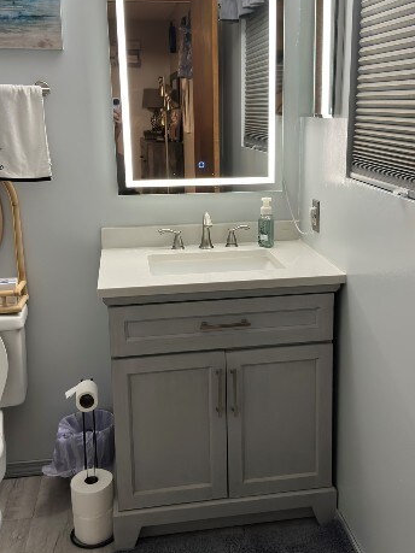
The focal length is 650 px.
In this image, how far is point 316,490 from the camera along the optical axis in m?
2.24

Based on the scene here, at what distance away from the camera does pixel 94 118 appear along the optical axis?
7.85 ft

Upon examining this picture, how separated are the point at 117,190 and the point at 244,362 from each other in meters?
0.84

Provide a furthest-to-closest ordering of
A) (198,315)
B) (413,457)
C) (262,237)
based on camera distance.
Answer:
(262,237), (198,315), (413,457)

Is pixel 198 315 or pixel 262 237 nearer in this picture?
pixel 198 315

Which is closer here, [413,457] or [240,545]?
[413,457]

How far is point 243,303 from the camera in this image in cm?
206

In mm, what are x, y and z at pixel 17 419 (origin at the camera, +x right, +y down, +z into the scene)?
(-738, 558, 2602)

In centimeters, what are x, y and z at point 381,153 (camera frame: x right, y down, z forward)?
(47, -33, 172)

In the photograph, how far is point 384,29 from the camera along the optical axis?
5.45 feet

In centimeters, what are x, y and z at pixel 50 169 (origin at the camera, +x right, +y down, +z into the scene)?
(-56, -38, 235)

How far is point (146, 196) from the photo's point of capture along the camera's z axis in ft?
8.19

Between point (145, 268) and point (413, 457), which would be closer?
point (413, 457)

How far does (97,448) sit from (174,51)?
4.88ft

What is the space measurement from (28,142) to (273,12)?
3.32 feet

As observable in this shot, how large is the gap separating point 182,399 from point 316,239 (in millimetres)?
752

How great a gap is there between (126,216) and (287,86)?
2.61 ft

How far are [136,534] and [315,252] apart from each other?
1139 mm

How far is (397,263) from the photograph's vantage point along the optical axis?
163 cm

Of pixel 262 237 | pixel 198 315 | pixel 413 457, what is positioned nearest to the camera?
pixel 413 457

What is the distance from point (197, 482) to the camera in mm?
2187

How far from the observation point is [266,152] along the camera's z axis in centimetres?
250

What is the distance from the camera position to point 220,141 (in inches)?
97.8
